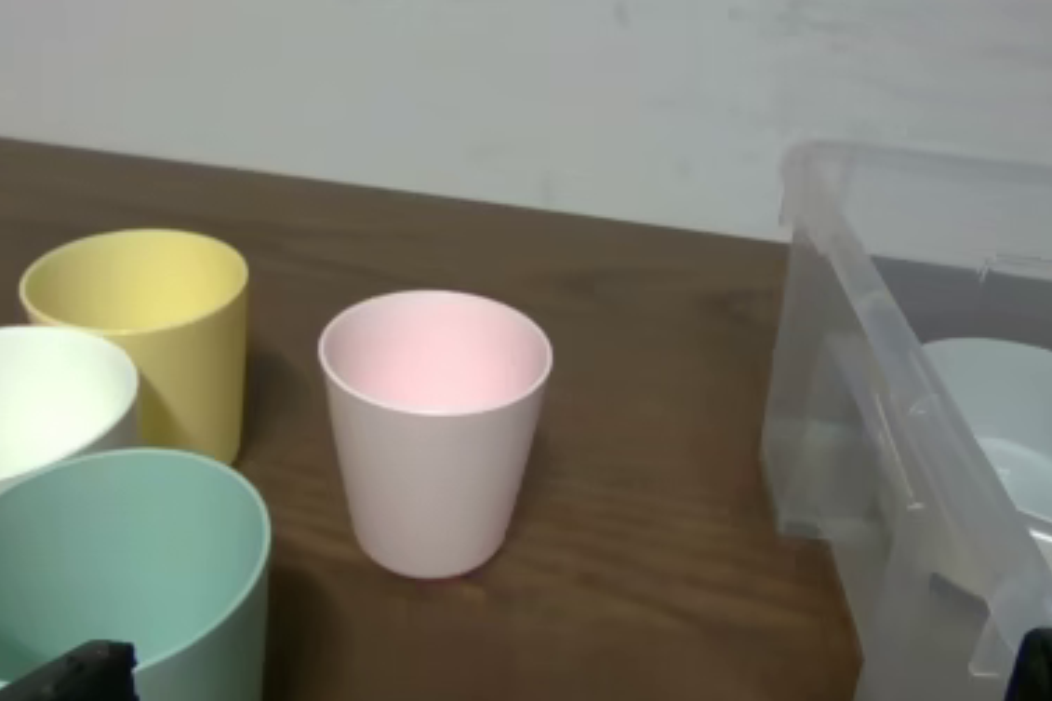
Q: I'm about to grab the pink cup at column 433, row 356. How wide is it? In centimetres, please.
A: about 6.8 centimetres
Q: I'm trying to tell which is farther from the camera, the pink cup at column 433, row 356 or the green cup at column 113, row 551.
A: the pink cup
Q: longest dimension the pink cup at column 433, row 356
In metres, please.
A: about 0.101 metres
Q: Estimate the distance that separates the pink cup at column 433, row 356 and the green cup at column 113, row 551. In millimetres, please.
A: about 131 millimetres
